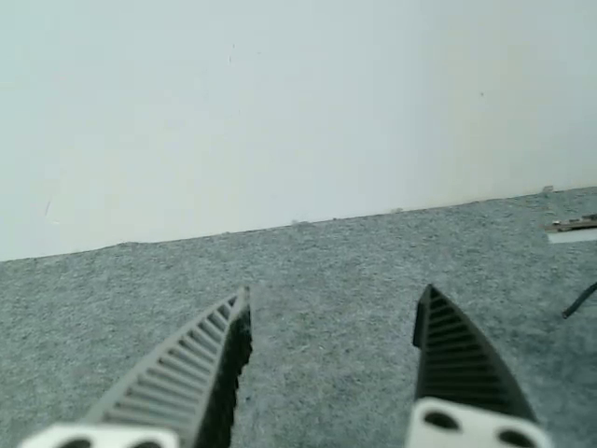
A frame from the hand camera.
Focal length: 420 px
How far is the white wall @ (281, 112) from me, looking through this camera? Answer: It's 392 mm away.
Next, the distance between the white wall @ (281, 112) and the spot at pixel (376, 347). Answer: About 225 mm, straight-line.
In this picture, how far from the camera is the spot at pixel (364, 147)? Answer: The spot at pixel (364, 147) sits about 422 mm away.
